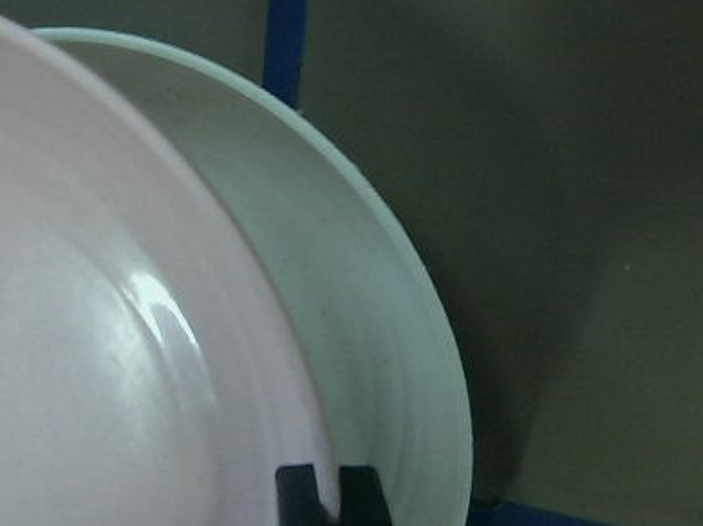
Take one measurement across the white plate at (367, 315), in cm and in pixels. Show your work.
Real span: about 12.2 cm
Edges: (159, 44), (468, 483)
Span in pixels = sqrt((468 - 159)^2 + (483 - 44)^2) = 537 px
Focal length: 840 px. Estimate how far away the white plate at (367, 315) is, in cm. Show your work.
Depth = focal length * real span / span in pixels = 840 * 12.2 / 537 = 19.1 cm
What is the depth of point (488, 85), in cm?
19.8
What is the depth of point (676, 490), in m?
0.207
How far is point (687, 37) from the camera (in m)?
0.182
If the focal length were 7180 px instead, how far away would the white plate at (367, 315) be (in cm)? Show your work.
Depth = focal length * real span / span in pixels = 7180 * 12.2 / 537 = 163.1 cm
